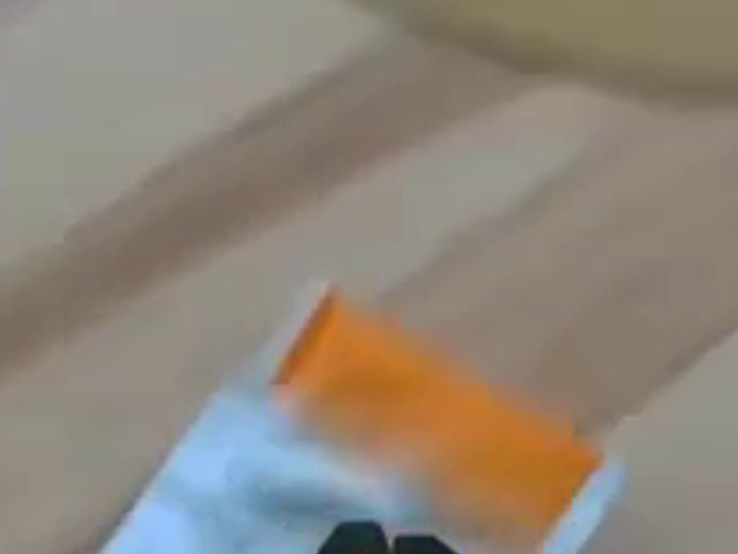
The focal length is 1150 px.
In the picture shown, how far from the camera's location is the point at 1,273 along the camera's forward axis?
0.213 m

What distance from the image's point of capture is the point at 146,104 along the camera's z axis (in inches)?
9.00

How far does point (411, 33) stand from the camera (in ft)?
0.777

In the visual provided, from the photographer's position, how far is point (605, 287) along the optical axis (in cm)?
21.7

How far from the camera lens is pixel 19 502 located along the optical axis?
7.73 inches

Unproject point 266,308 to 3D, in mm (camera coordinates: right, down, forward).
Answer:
(-19, 6, 213)

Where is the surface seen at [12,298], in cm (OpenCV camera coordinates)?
(-6.7, 0.4, 21.1)

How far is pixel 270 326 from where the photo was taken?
211 millimetres

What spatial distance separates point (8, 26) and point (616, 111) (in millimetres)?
123

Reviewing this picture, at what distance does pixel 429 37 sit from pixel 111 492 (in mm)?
110

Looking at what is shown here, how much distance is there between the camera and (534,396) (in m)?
0.208

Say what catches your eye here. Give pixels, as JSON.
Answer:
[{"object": "white-and-orange sachet", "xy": [326, 502]}]

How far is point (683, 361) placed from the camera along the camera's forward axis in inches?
8.35

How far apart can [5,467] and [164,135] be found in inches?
2.82

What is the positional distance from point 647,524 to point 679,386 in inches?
1.04
